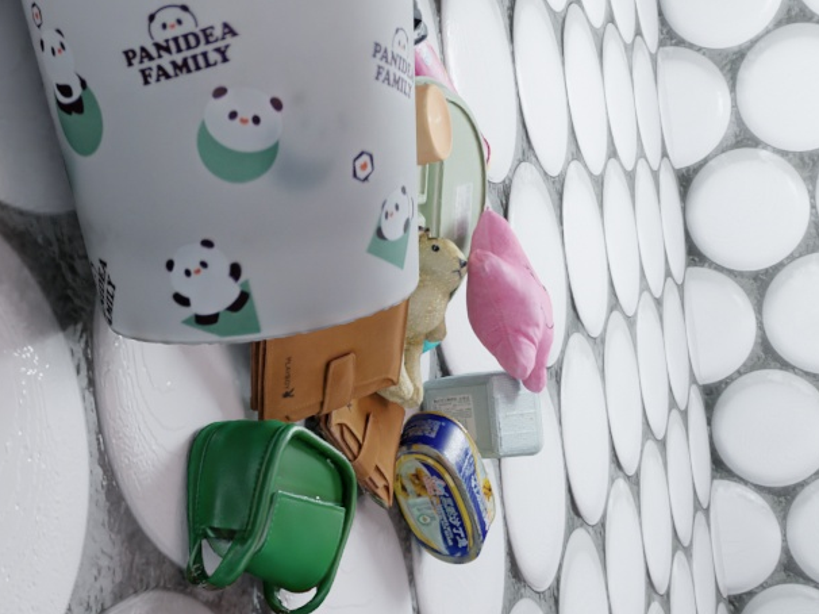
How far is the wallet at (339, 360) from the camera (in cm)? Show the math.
Opposite edges: (250, 389), (404, 347)
True size ≈ 11.5 cm
Size in pixels = √((404 − 250)² + (389 − 347)²) = 160 px
Focal length ≈ 1240 px
Depth = focal length × true size ÷ size in pixels = 1240 × 11.5 ÷ 160 = 89.1 cm
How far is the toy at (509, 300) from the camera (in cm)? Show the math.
Opposite edges: (489, 208), (537, 392)
True size ≈ 17.5 cm
Size in pixels = √((537 − 489)² + (392 − 208)²) = 190 px
Depth = focal length × true size ÷ size in pixels = 1240 × 17.5 ÷ 190 = 114.2 cm
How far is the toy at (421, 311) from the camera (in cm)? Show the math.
Opposite edges: (447, 239), (402, 408)
True size ≈ 14.7 cm
Size in pixels = √((447 − 402)² + (408 − 239)²) = 175 px
Depth = focal length × true size ÷ size in pixels = 1240 × 14.7 ÷ 175 = 104.2 cm
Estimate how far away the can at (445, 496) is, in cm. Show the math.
Opposite edges: (416, 412), (468, 562)
True size ≈ 14.3 cm
Size in pixels = √((468 − 416)² + (562 − 412)²) = 159 px
Depth = focal length × true size ÷ size in pixels = 1240 × 14.3 ÷ 159 = 111.5 cm
